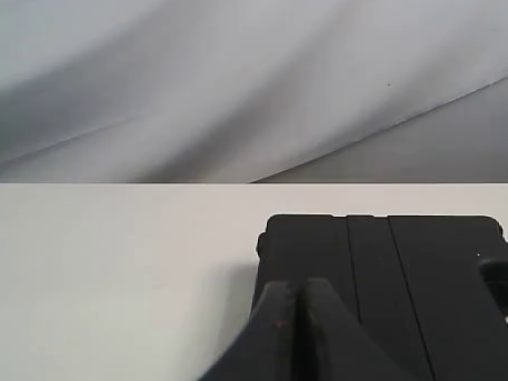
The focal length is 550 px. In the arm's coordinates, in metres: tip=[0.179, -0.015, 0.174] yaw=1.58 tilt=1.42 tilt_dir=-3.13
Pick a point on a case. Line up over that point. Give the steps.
Case: pixel (429, 309)
Going straight down, the gripper lands: below the image
Error right in the image ≈ 0.091 m
Error up in the image ≈ 0.187 m
Image right, in the arm's axes = (cos(yaw), sin(yaw)) = (cos(1.58), sin(1.58)) = (-0.009, 1.000)
Image up, in the arm's axes = (-sin(yaw), cos(yaw)) = (-1.000, -0.009)
Move = error right · image right + error up · image up = 0.091 · (-0.009, 1.000) + 0.187 · (-1.000, -0.009) = (-0.188, 0.089) m
Target = tip + move = (0.179, -0.015) + (-0.188, 0.089) = (-0.009, 0.074) m
Distance to move = √((-0.188)² + 0.089²) = 0.208 m
Lined up already (within 0.02 m)? 0.208 ≥ 0.02, so no
